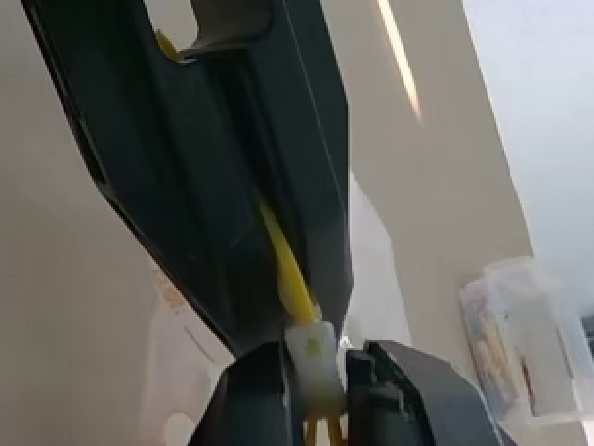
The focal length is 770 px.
Which has the larger depth value, the spot at pixel column 542, row 286 or the small white slider at pixel column 311, row 364? -> the spot at pixel column 542, row 286
Give me the depth of the spot at pixel column 409, row 439. -> 72 millimeters
Is the spot at pixel column 90, row 110 less than 70 millimeters out from the lens? -> no
What is the range offset of the spot at pixel column 569, row 366 behind the spot at pixel column 327, row 212? -> 393 millimeters
